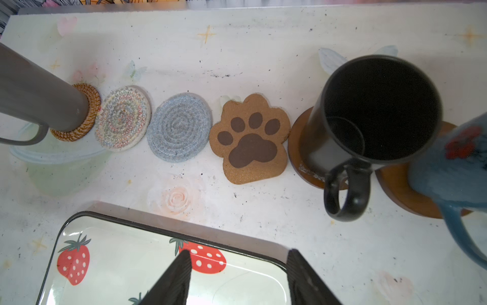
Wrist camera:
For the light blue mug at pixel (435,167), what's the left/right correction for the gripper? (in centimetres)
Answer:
18.1 cm to the right.
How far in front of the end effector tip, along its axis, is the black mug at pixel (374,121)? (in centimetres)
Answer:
11.5 cm.
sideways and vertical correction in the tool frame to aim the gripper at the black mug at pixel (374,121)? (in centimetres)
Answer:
It's 14.6 cm to the right and 4.2 cm up.
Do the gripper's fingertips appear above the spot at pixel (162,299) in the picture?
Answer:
Yes.
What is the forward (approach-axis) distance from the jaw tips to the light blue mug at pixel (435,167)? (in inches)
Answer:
Still 2.9 in.
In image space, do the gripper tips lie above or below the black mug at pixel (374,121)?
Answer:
In the shot, the gripper tips are below the black mug at pixel (374,121).
